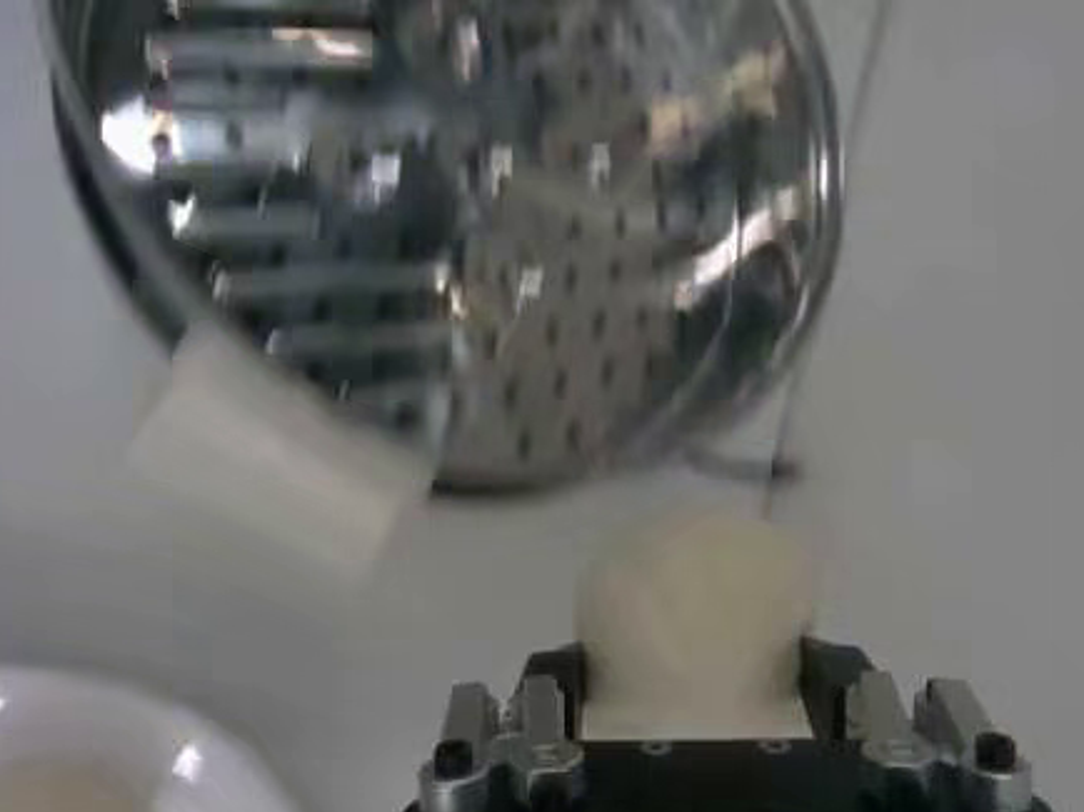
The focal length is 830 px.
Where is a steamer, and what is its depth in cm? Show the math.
Position in the image: (453, 228)
Edges: (106, 246), (837, 246)
Span in the image = 837 - 106 = 731 px
Actual span ≈ 28.0 cm
Depth = focal length * actual span / span in the image = 830 * 28.0 / 731 = 31.8 cm
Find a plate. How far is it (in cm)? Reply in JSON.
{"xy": [228, 803], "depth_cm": 38.4}
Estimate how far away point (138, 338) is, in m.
0.407
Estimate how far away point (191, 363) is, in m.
0.245
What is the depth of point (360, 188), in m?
0.329
